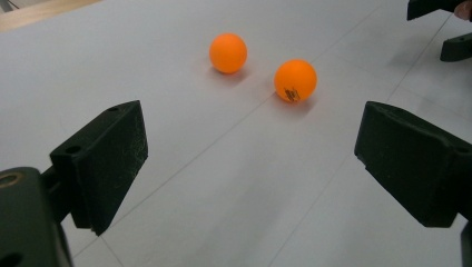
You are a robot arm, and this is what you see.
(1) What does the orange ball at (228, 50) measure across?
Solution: Around 3.7 cm, I'd say.
